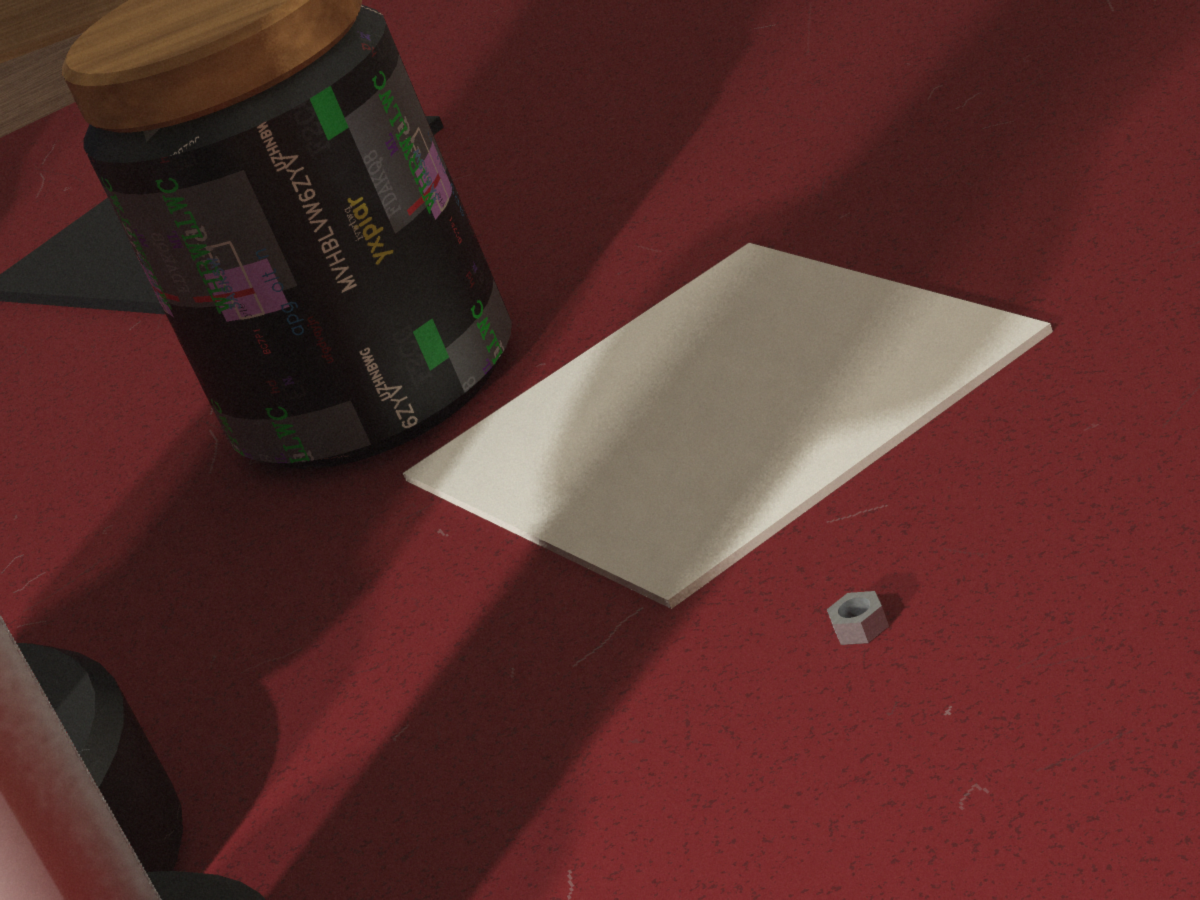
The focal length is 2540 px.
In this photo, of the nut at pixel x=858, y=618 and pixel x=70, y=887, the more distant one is the nut at pixel x=858, y=618.
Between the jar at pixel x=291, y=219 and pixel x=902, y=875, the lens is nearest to pixel x=902, y=875.
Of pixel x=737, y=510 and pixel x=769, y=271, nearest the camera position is pixel x=737, y=510.
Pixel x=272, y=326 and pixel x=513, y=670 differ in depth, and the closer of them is pixel x=513, y=670.
